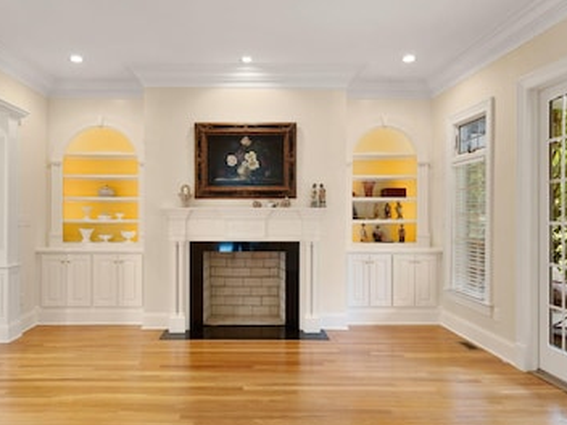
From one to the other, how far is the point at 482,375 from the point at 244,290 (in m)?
2.81

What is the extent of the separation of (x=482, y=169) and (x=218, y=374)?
10.5ft

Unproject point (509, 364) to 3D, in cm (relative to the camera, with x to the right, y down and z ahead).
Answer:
(193, 129, 452)

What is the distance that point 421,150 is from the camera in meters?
6.35

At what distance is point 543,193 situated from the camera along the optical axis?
4.22 meters

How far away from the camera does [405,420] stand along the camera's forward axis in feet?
11.0

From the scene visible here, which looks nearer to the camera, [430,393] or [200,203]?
[430,393]

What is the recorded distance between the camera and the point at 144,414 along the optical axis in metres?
3.41

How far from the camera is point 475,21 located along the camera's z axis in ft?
14.4

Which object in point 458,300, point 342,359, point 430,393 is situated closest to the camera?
point 430,393

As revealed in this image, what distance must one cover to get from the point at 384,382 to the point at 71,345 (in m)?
3.05

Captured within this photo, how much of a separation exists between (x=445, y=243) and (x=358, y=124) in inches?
68.2

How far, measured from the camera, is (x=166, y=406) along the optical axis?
3552 millimetres

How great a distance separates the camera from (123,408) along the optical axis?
3.53m

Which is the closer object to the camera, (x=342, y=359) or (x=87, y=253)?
(x=342, y=359)

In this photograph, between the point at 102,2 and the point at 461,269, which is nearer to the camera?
the point at 102,2

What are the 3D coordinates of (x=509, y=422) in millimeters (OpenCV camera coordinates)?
(1413, 1312, 3331)

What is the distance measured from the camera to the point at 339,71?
18.7 ft

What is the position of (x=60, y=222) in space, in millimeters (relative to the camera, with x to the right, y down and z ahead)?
(-2702, 123, 6291)

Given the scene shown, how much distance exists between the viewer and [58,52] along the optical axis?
5089 mm

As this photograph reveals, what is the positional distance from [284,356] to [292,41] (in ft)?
9.52

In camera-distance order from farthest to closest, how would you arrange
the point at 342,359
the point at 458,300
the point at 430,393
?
the point at 458,300 > the point at 342,359 > the point at 430,393

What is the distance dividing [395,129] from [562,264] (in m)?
2.87
